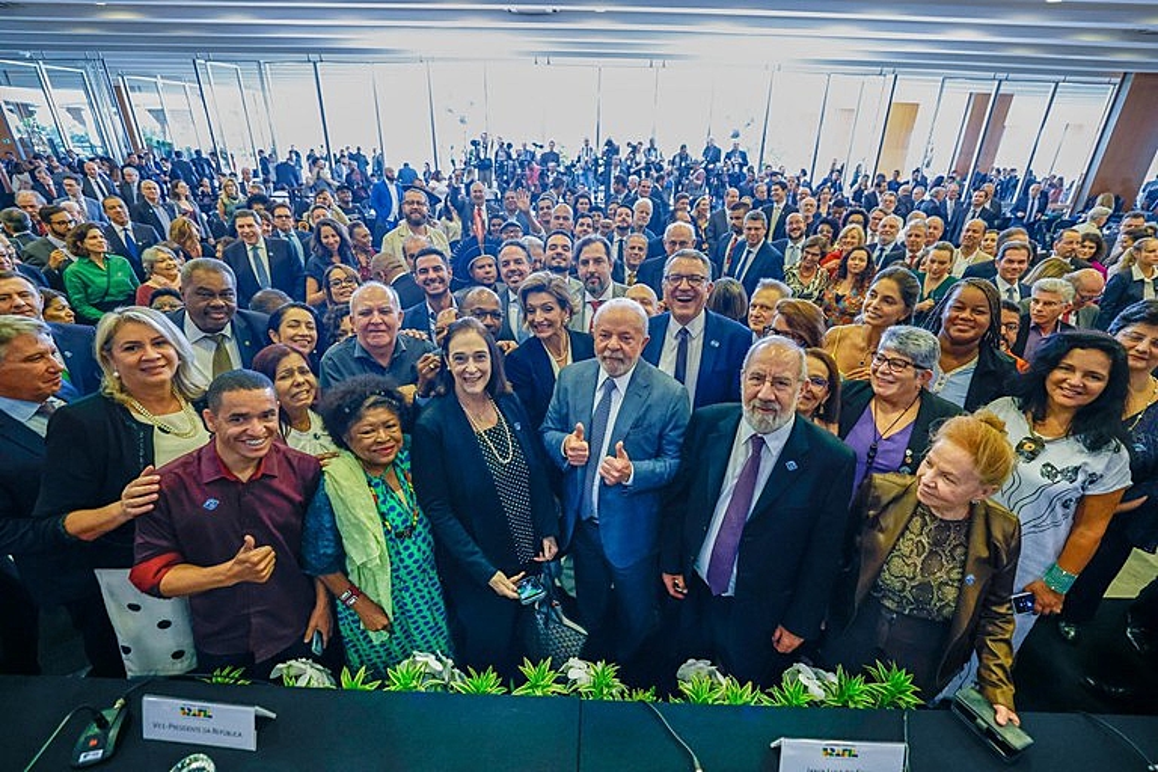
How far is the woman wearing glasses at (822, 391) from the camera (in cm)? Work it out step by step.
Edge pixels: (821, 348), (816, 425)
Physical span: about 32.2 cm
Span in pixels = sqrt((821 - 816)^2 + (425 - 348)^2) = 77 px
Focal length: about 540 px
Distance from the camera = focal length * physical span / span in pixels = 540 * 32.2 / 77 = 225.8 cm
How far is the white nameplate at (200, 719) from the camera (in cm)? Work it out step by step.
Edge pixels: (140, 703), (275, 718)
Physical span: about 33.2 cm
Span in pixels = sqrt((275 - 140)^2 + (718 - 703)^2) = 136 px
Distance from the camera = focal length * physical span / span in pixels = 540 * 33.2 / 136 = 131.8 cm
